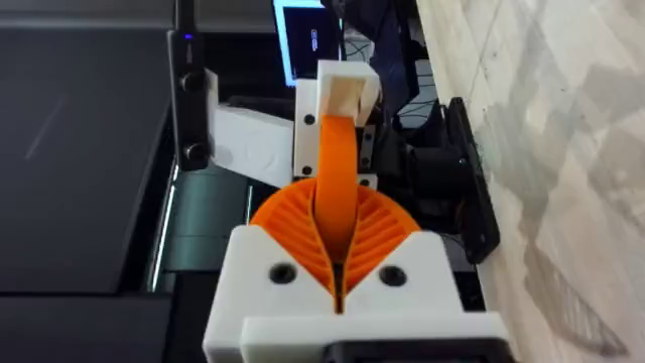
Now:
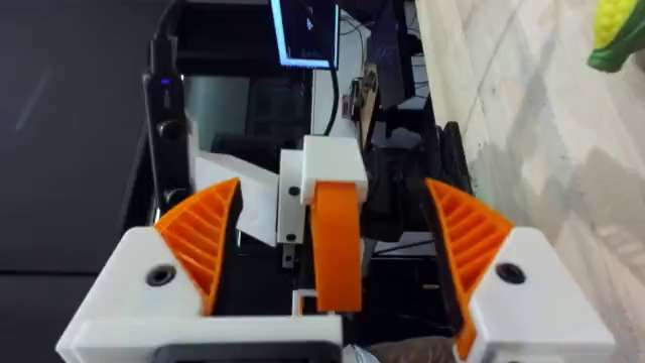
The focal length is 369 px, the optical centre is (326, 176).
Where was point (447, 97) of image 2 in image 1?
[451, 77]
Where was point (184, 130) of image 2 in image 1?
[205, 85]
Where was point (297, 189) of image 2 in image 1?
[312, 116]
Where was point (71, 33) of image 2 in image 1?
[84, 63]
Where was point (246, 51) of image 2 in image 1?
[252, 77]
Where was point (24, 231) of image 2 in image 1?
[32, 253]
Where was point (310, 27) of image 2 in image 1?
[315, 48]
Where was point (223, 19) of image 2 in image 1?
[230, 47]
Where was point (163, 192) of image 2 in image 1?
[183, 147]
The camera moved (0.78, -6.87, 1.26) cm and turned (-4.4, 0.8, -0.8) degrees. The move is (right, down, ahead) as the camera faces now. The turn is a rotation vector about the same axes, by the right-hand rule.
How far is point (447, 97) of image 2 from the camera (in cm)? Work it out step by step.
In image 1: (451, 77)
Lens distortion: small
Without the rotation = (451, 77) rotated by (4.4, -0.8, 0.8) degrees = (450, 48)
Shift in y = 48 − 97 = -49 px
Pixels from centre = 48 − 176 = -128 px
Depth = (focal length × move down − pixels from centre × move ahead) / shift = (369 × (-6.87) − (-128) × 1.26) / (-49) = (-2535.03 − (-161.28)) / (-49) = -2373.75 / (-49) = 48.4 cm
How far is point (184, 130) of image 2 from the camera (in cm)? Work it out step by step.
In image 1: (205, 85)
Lens distortion: small
Without the rotation = (205, 85) rotated by (4.4, -0.8, 0.8) degrees = (198, 52)
Shift in y = 52 − 130 = -78 px
Pixels from centre = 52 − 176 = -124 px
Depth = (focal length × move down − pixels from centre × move ahead) / shift = (369 × (-6.87) − (-124) × 1.26) / (-78) = (-2535.03 − (-156.24)) / (-78) = -2378.79 / (-78) = 30.5 cm
